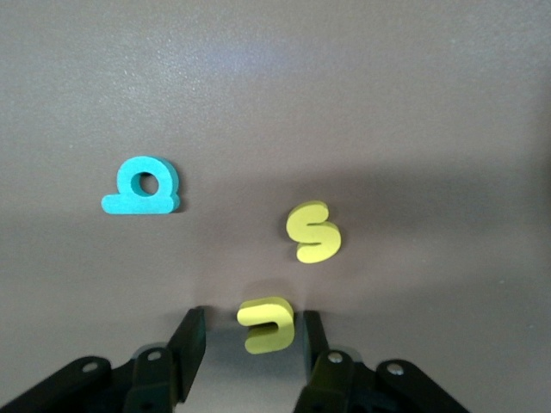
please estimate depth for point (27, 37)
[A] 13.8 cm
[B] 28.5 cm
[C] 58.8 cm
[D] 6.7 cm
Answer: [A]
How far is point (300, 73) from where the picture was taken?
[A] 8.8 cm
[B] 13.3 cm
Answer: [B]
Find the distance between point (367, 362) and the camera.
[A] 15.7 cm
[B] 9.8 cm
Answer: [A]
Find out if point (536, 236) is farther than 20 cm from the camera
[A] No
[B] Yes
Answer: [A]
